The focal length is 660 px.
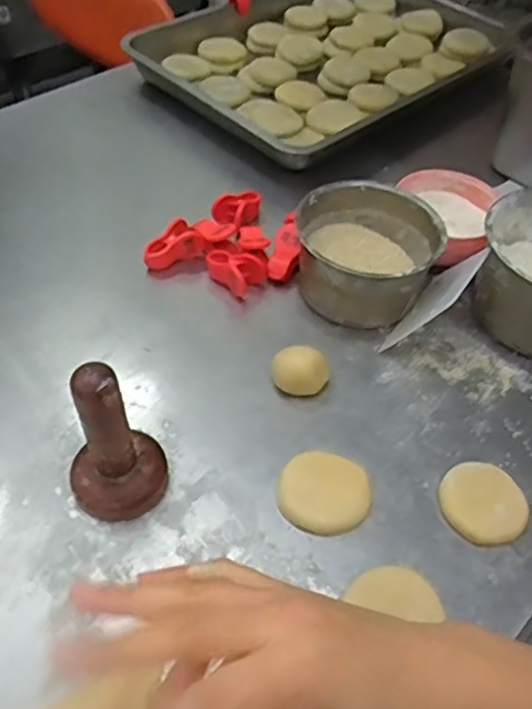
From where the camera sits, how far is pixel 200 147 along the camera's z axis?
796mm

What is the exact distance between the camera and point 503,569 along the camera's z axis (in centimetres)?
46.4

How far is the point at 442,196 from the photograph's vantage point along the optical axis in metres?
0.695

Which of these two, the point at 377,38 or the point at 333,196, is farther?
the point at 377,38

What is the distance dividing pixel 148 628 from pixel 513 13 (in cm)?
196.7

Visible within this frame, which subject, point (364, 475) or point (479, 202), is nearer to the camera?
point (364, 475)

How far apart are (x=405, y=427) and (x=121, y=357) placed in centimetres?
24.8

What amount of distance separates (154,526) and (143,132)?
1.712 feet

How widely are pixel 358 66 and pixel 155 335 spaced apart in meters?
0.521

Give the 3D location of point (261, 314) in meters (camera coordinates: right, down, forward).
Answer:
(-0.004, -0.037, 0.618)

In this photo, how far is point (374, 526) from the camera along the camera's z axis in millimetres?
479

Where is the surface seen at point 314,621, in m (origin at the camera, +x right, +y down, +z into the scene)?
(0.019, 0.106, 0.258)

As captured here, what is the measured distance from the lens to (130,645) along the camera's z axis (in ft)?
0.785

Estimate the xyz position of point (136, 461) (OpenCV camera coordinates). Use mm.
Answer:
(-93, 77, 477)

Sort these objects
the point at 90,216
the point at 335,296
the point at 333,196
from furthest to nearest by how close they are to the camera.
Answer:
the point at 90,216, the point at 333,196, the point at 335,296

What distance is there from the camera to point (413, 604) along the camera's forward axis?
1.429 ft

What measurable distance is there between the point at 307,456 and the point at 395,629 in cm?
23.0

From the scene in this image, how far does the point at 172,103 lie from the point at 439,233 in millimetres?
416

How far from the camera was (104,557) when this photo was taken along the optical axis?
0.458 m

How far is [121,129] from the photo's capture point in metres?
0.811

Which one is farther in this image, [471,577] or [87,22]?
[87,22]

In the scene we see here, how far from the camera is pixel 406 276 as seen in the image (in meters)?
0.553

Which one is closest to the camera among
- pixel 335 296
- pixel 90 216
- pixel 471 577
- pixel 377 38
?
pixel 471 577
